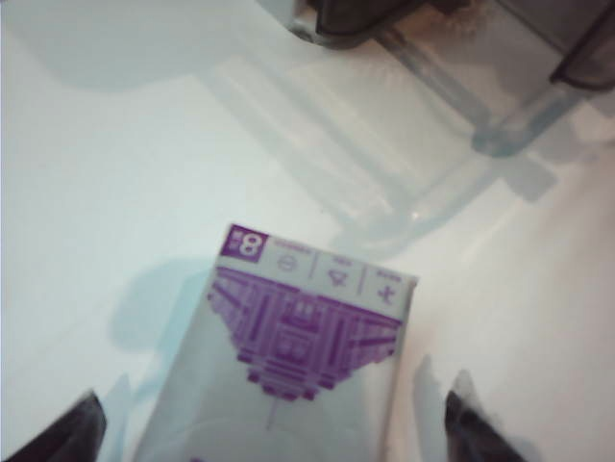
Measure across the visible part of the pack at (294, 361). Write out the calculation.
Real size ≈ 5.2 cm
Edge pixels: (182, 342), (398, 380)
Apparent size = √((398 - 182)² + (380 - 342)²) = 219 px
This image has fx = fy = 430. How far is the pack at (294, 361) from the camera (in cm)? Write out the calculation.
Depth = focal length × real size / apparent size = 430 × 5.2 / 219 = 10.2 cm
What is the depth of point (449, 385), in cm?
13.4
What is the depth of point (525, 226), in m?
0.163
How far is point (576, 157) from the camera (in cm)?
18.2
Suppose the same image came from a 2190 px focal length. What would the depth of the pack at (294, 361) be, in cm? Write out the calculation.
Depth = focal length × real size / apparent size = 2190 × 5.2 / 219 = 52.0 cm
